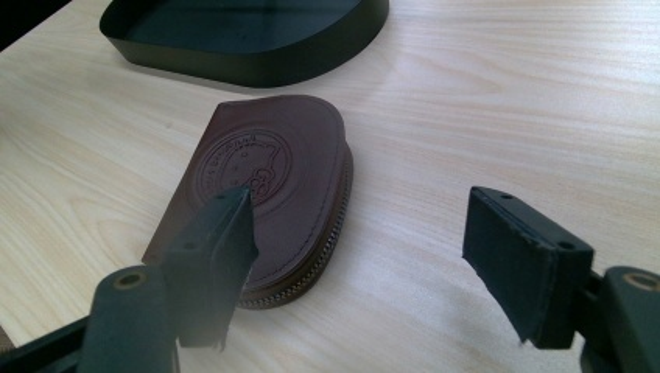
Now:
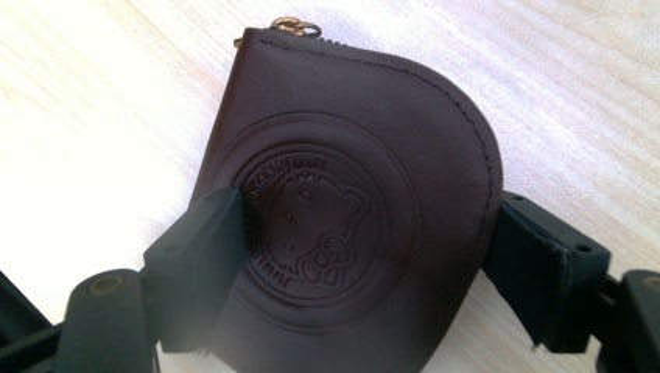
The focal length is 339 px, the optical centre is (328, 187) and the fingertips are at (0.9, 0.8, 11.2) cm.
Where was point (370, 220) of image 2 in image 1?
[280, 153]
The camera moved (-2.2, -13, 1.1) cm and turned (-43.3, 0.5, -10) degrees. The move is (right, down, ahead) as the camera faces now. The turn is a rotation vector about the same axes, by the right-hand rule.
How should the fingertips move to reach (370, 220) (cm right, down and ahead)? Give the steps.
Same point in image 1: (280, 153)
Lens distortion: small
Without the rotation = (280, 153) rotated by (43.3, -0.5, 10) degrees = (292, -218)
Shift in y = -218 - 220 = -438 px
Pixels from centre = -218 - 187 = -405 px
Depth = (focal length · move down - pixels from centre · move ahead) / shift = (339 · (-13) - (-405) · 1.1) / (-438) = (-4407 - (-445.5)) / (-438) = -3961.5 / (-438) = 9.0 cm
Right of the camera = (x - centre x) · depth / focal length = (370 - 328) · 9.0 / 339 = 1.1 cm
Down from the camera = (y - centre y) · depth / focal length = (220 - 187) · 9.0 / 339 = 0.9 cm
From the fingertips = (right, down, depth) - fingertips = (1.1, 0.9, 9.0) - (0.9, 0.8, 11.2) = (0.2, 0.1, -2.2) cm
Between the fingers? yes
